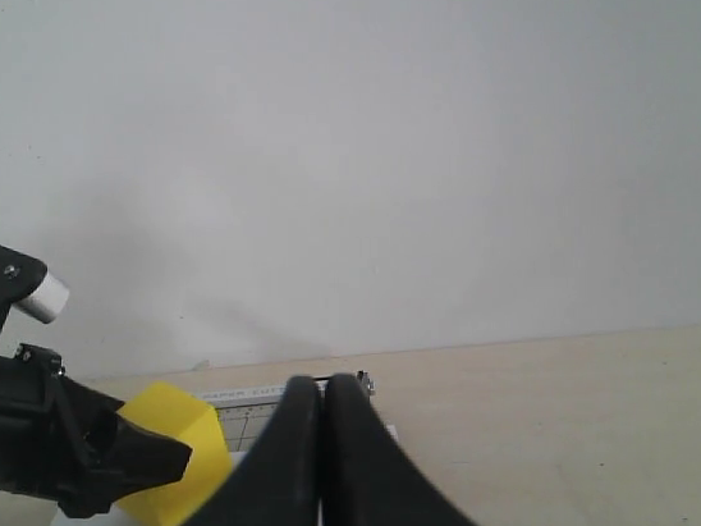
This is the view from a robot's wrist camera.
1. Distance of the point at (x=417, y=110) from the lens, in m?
0.626m.
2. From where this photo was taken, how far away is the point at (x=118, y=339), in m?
0.728m.
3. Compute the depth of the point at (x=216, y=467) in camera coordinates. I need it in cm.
41.7cm.
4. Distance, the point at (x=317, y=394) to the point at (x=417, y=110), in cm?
55.1cm.
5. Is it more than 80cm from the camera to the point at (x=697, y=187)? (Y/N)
N.
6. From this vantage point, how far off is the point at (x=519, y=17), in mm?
593mm.
